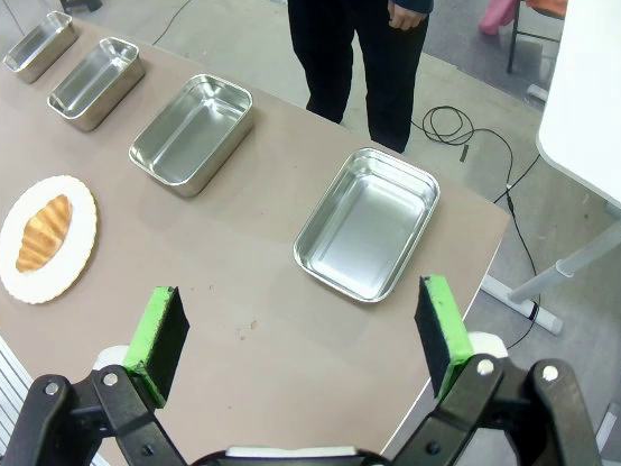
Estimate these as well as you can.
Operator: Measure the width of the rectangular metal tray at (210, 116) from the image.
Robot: 19 cm
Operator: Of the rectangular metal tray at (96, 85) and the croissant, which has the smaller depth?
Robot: the croissant
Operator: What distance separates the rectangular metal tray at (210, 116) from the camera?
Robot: 64 cm
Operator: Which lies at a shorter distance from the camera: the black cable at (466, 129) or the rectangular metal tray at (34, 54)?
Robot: the rectangular metal tray
